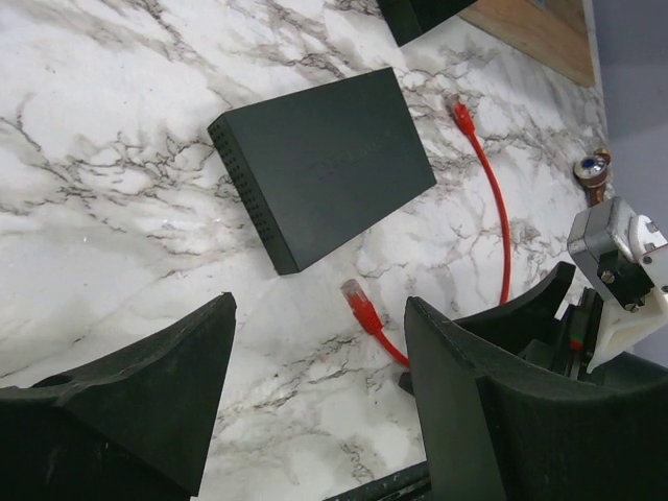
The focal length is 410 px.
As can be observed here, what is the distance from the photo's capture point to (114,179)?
0.207 m

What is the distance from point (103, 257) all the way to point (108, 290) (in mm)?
17

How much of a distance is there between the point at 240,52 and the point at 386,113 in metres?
0.111

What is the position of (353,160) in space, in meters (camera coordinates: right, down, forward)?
(0.011, -0.065, 0.278)

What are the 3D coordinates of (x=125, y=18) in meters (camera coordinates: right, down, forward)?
(-0.114, -0.129, 0.219)

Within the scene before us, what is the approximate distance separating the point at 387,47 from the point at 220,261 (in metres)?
0.247

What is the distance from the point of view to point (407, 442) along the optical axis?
315 millimetres

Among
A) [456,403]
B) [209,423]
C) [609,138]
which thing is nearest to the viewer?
[456,403]

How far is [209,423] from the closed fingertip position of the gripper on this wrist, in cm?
5.3

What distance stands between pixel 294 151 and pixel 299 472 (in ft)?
0.650

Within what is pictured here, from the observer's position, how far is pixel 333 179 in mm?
265

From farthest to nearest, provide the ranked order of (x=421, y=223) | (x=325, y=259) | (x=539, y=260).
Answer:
(x=539, y=260) → (x=421, y=223) → (x=325, y=259)

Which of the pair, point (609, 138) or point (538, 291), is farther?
point (609, 138)

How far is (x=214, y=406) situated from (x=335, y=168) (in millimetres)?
180

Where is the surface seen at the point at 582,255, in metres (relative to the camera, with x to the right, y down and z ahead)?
(0.115, 0.000, 0.190)

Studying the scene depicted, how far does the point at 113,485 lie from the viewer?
0.072 metres

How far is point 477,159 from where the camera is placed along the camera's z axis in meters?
0.427

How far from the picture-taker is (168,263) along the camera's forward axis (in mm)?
219

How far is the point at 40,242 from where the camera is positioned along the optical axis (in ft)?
0.605

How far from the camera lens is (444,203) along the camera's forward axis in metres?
0.381

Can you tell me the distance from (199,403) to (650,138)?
2.788 ft

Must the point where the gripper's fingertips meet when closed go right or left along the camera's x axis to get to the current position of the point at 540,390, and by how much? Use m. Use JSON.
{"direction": "right", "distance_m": 0.039}

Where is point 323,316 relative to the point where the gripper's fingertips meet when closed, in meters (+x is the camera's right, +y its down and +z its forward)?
(-0.003, 0.023, 0.130)

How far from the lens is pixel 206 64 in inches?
9.68

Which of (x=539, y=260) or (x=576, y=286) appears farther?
(x=576, y=286)

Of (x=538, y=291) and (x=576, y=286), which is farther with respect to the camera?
(x=576, y=286)

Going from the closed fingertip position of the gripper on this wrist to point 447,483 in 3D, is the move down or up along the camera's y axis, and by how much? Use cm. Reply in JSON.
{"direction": "down", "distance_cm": 3.5}
